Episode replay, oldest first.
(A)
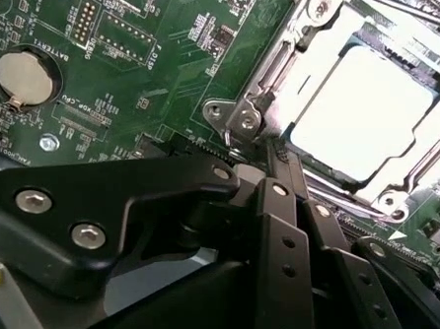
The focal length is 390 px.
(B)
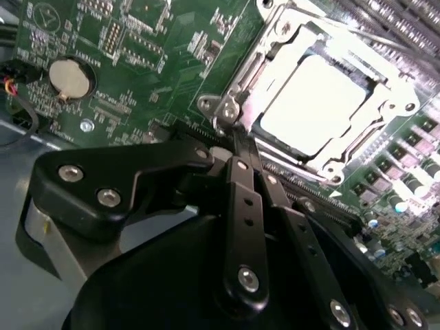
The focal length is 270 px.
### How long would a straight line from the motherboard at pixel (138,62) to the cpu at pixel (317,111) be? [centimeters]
approx. 9.5 centimeters

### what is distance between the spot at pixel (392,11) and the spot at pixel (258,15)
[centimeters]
approx. 6.0 centimeters

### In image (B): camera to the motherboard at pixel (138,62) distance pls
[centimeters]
approx. 13.8 centimeters

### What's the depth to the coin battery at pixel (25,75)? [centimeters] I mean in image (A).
approx. 14.8 centimeters

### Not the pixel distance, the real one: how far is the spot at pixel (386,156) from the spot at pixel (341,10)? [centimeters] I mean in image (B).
approx. 9.0 centimeters

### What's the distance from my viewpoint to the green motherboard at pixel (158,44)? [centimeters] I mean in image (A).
approx. 14.6 centimeters

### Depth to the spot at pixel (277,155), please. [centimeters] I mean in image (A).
approx. 14.6 centimeters

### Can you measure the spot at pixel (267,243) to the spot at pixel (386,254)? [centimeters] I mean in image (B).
approx. 16.8 centimeters

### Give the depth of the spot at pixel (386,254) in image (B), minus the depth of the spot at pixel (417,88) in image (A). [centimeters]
7.1 centimeters

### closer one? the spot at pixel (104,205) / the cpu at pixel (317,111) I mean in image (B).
the spot at pixel (104,205)

